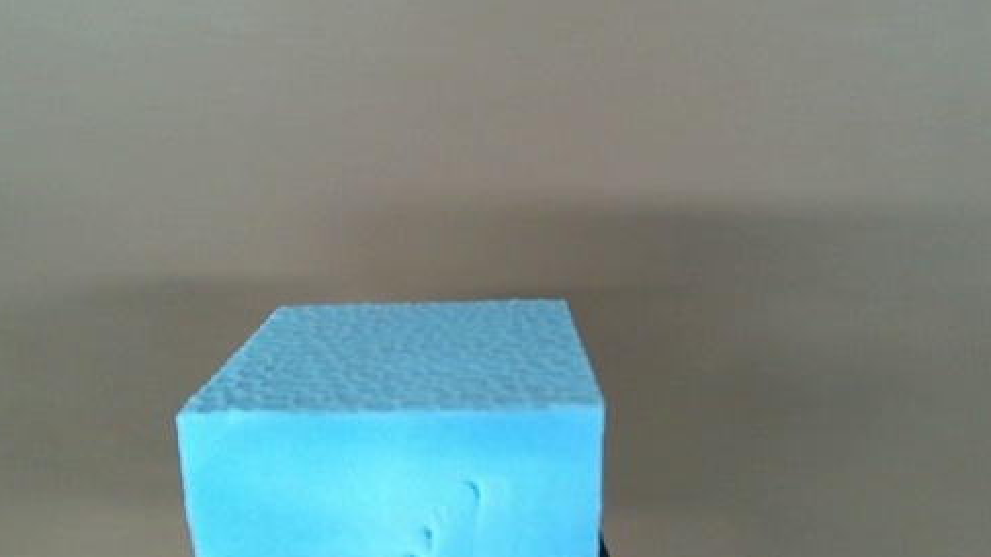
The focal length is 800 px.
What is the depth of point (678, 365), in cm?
26.9
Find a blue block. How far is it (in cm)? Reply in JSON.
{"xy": [394, 459], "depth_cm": 11.2}
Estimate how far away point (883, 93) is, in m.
0.252
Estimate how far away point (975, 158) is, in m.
0.258
